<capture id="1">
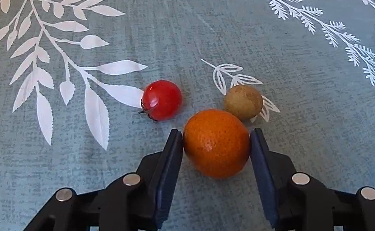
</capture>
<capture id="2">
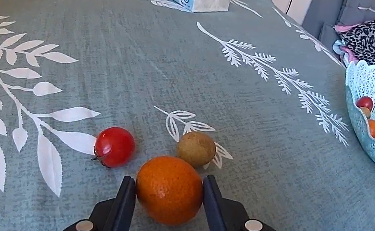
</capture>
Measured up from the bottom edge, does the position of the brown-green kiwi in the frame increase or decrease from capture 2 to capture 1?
increase
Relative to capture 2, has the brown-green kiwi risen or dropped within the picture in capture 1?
risen
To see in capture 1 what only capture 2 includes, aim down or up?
up
